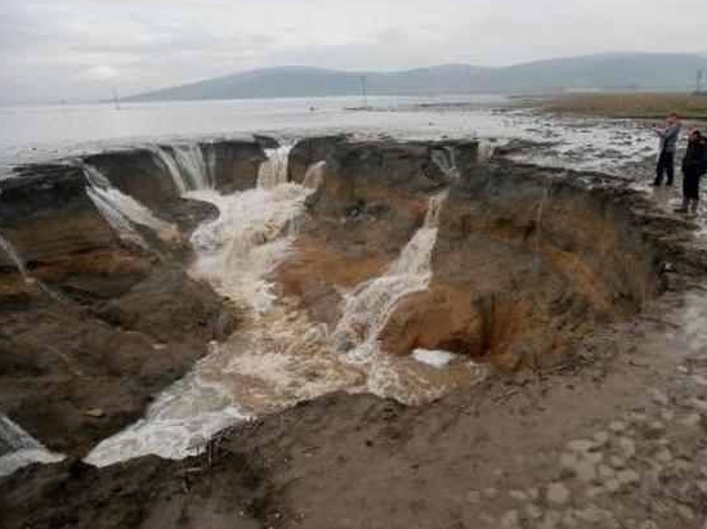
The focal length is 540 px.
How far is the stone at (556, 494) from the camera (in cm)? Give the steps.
Endpoints: (546, 493), (571, 493)
Real span ≈ 20.8 cm
Apparent span = 571 - 546 = 25 px
Distance = focal length * real span / apparent span = 540 * 20.8 / 25 = 449.3 cm
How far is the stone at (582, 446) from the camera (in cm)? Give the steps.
Endpoints: (566, 445), (598, 445)
Real span ≈ 30.2 cm
Apparent span = 598 - 566 = 32 px
Distance = focal length * real span / apparent span = 540 * 30.2 / 32 = 509.6 cm
